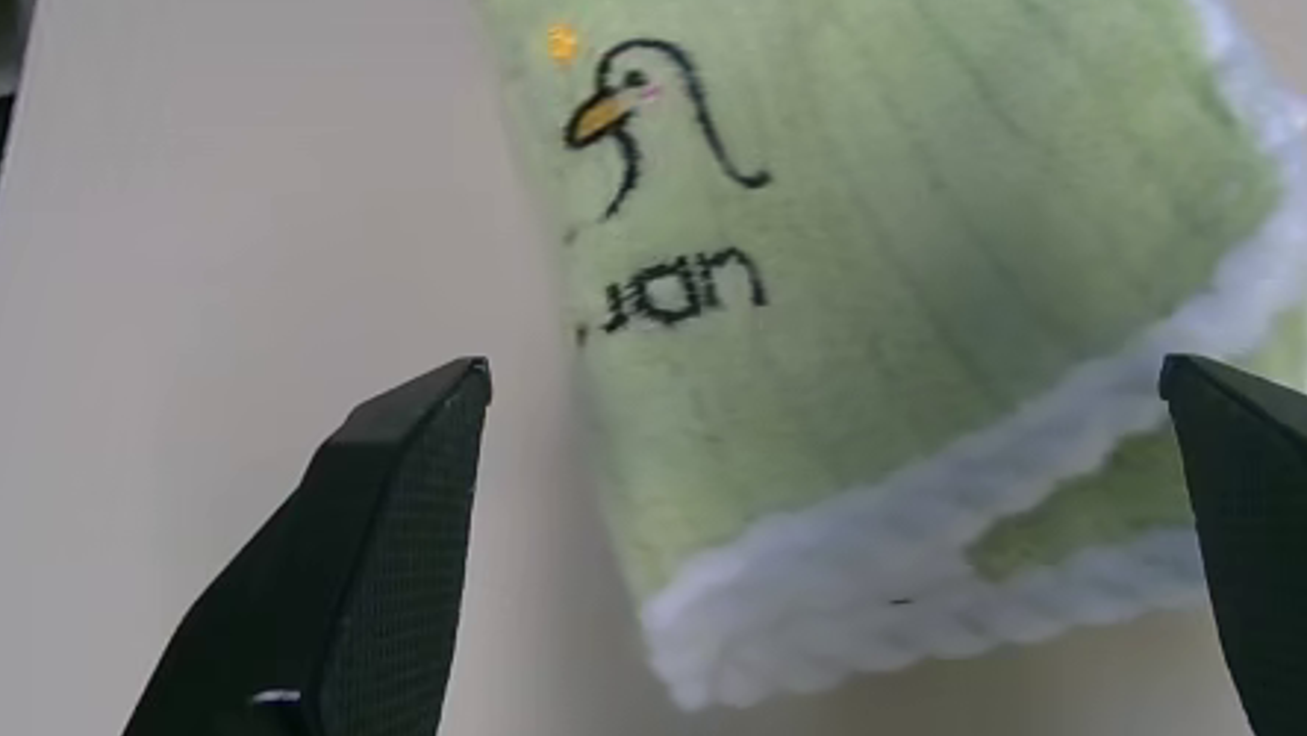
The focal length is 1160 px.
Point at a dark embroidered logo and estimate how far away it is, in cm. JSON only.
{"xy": [672, 292], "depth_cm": 20.4}
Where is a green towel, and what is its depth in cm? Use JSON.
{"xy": [914, 145], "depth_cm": 20.9}
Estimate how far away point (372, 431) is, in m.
0.105
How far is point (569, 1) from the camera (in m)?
0.244
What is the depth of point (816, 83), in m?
0.222
